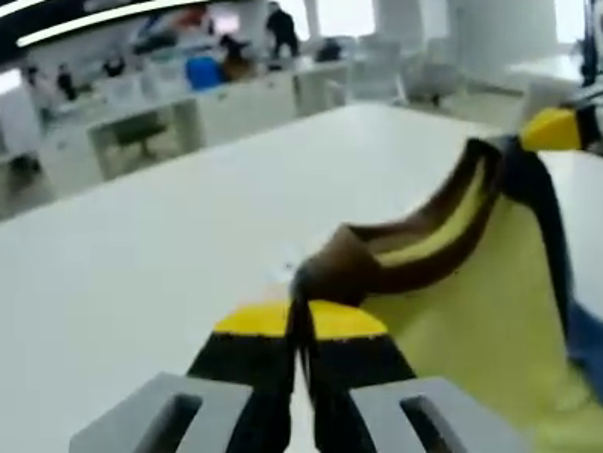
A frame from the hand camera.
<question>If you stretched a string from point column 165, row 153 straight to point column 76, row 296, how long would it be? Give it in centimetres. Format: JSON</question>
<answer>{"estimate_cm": 291.0}</answer>
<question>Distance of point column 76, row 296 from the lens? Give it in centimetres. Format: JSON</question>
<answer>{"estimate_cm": 39.3}</answer>
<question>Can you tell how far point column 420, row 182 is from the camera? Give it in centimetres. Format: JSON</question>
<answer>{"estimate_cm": 57.4}</answer>
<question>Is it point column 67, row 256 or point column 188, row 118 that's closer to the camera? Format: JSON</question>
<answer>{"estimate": "point column 67, row 256"}</answer>
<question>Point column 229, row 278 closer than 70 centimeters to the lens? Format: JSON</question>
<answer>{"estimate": true}</answer>
